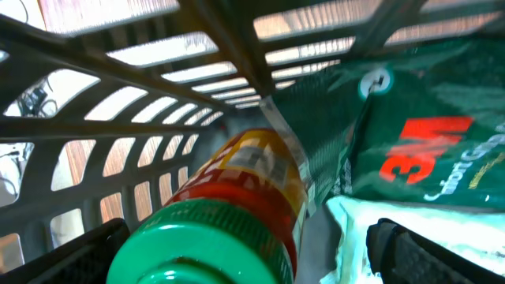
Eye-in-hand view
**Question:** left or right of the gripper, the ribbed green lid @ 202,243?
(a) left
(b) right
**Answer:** a

